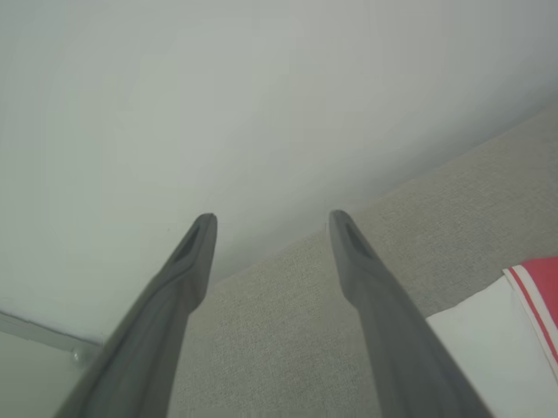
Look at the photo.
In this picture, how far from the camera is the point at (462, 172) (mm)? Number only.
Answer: 371
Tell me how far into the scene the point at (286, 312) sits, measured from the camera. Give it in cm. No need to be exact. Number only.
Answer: 33
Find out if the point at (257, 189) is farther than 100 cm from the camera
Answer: No
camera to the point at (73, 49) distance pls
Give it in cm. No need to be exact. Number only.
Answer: 30
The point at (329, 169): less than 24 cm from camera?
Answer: No
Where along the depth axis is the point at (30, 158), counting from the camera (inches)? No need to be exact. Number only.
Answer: 14
